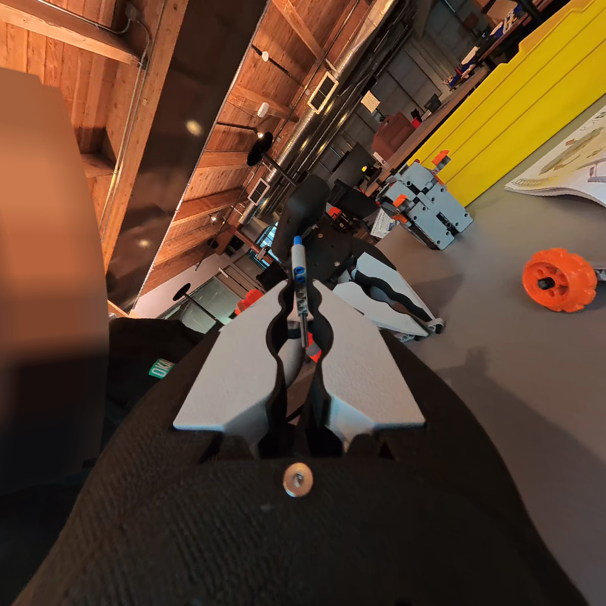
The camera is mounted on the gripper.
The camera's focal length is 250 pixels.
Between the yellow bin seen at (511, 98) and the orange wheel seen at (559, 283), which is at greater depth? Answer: the yellow bin
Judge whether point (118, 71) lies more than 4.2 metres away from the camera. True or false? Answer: false
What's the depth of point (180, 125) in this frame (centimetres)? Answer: 277.6 centimetres
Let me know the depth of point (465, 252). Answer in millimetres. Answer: 307 millimetres
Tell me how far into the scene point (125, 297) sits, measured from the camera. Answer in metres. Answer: 4.535 metres
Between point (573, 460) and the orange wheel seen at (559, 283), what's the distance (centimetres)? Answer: 9.8 centimetres
